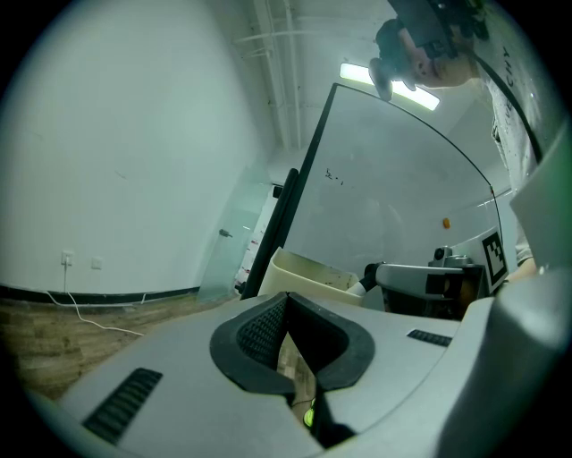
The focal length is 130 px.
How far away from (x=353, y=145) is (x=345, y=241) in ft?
0.85

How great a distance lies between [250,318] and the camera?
65 mm

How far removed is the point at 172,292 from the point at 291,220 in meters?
2.22

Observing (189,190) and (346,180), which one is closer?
(346,180)

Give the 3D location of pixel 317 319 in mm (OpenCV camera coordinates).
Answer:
(19, 55, 71)

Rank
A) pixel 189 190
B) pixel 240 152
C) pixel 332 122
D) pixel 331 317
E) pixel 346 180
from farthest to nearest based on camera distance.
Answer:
pixel 240 152 > pixel 189 190 > pixel 332 122 > pixel 346 180 > pixel 331 317

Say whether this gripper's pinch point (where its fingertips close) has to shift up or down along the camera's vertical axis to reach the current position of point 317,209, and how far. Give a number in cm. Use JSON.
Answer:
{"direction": "up", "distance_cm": 9.0}

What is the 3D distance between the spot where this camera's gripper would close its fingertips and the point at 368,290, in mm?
93

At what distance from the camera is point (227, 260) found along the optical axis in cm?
218.5

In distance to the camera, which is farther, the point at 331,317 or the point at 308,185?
the point at 308,185

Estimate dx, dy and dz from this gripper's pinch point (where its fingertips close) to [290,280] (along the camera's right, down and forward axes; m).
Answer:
(-0.005, -0.001, 0.020)

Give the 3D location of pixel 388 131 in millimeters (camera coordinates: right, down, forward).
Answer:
(338, -321, 328)

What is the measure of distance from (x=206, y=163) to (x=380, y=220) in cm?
175.5

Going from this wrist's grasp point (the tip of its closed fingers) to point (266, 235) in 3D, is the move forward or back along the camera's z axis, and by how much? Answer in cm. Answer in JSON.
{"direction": "forward", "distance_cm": 12.5}

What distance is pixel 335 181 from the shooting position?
272 millimetres

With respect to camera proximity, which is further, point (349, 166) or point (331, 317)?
point (349, 166)

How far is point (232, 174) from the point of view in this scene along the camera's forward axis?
1.83 metres

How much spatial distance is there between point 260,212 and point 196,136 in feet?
5.93

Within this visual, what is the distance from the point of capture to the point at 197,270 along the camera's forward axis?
5.526 ft

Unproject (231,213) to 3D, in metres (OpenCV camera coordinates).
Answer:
(-0.879, -0.238, 2.036)

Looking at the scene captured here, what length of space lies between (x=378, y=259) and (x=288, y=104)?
2822 mm

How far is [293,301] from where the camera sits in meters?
0.09

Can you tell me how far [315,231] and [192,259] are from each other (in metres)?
1.92

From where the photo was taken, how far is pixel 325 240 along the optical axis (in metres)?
0.24

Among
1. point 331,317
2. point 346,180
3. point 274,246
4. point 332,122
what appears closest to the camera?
point 331,317

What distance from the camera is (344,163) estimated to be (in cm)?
28.5

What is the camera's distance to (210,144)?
130.8cm
